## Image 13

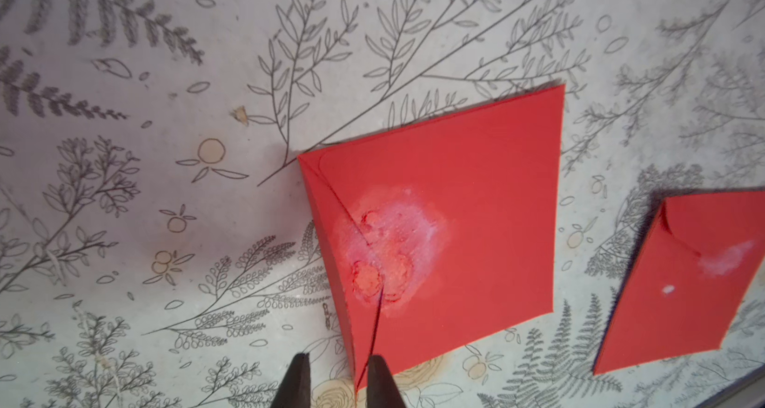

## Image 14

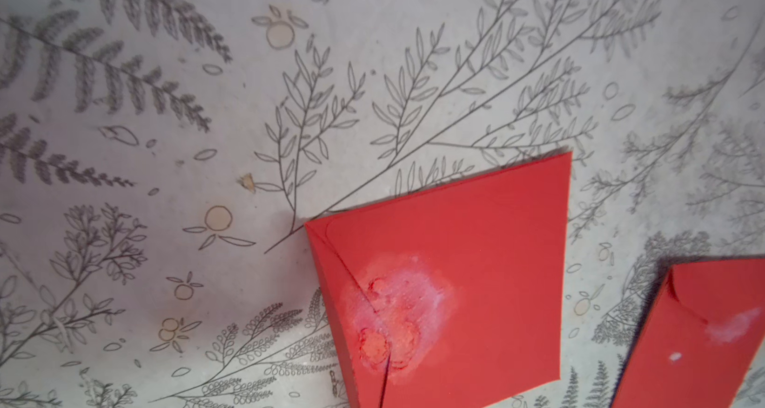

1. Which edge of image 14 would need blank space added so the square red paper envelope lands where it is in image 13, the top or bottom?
Bottom
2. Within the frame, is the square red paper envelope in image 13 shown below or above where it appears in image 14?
Above
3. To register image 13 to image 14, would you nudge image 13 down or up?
Down
